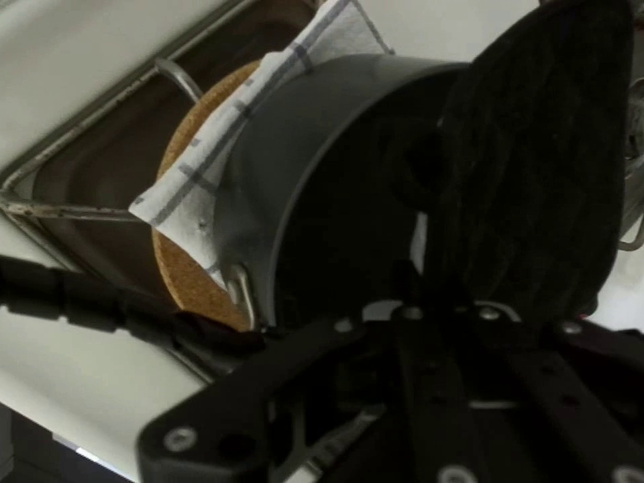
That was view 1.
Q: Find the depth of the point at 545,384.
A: 0.092 meters.
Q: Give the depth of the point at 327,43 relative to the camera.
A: 0.235 meters.
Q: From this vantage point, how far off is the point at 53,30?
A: 0.236 meters.
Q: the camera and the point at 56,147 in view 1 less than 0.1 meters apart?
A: No.
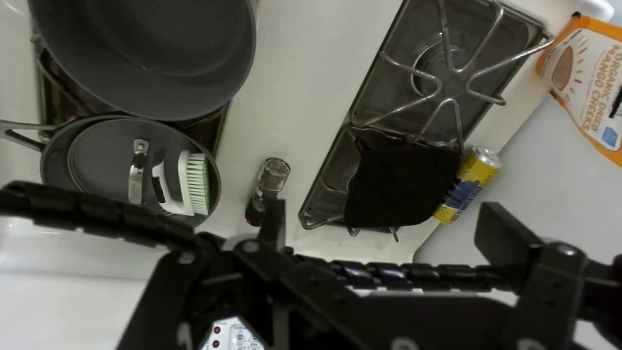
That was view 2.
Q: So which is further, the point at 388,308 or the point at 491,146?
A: The point at 491,146.
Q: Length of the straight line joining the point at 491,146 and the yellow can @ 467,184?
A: 0.081 meters.
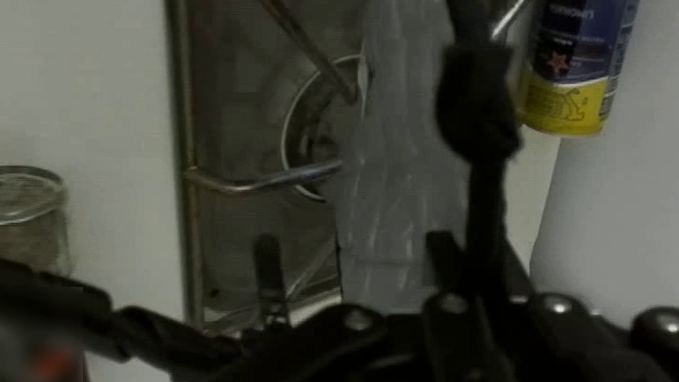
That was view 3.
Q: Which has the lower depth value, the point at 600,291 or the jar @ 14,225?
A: The jar @ 14,225.
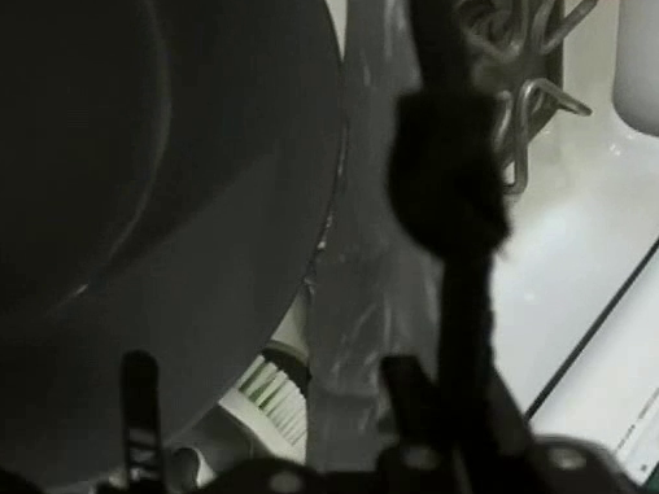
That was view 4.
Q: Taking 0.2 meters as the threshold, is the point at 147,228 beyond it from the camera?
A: Yes.
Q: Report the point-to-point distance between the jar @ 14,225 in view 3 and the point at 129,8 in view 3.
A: 0.097 meters.
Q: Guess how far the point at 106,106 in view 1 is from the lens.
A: 0.259 meters.
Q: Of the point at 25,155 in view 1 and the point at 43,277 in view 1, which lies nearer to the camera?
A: The point at 43,277 in view 1.
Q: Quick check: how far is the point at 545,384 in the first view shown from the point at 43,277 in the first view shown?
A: 0.121 meters.
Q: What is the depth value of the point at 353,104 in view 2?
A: 0.521 meters.
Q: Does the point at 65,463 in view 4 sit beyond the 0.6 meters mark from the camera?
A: No.
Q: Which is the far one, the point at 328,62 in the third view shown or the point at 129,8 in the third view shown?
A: The point at 328,62 in the third view shown.
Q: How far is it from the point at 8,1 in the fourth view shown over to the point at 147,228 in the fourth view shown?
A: 0.091 meters.
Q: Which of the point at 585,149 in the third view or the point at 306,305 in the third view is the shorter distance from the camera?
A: The point at 306,305 in the third view.
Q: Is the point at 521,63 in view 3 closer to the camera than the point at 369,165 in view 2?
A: Yes.
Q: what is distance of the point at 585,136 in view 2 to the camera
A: 0.476 meters.
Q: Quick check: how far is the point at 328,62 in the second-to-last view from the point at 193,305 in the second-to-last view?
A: 0.146 meters.
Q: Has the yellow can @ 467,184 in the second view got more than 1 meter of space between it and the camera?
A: No.
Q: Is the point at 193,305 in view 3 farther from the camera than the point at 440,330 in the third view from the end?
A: Yes.
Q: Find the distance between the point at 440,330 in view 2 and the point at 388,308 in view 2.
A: 0.013 meters.
